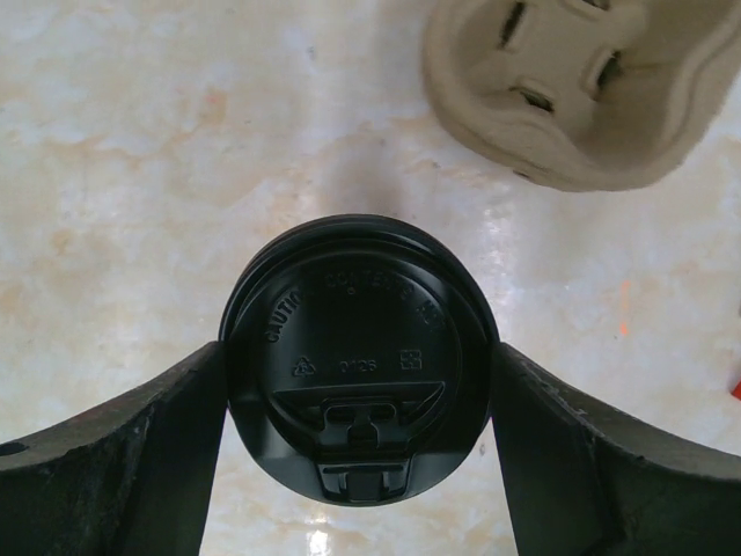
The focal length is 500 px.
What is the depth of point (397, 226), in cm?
14.1
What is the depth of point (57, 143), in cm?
26.1
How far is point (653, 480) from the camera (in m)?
0.06
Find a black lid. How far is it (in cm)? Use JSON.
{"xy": [358, 329], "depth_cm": 14.0}
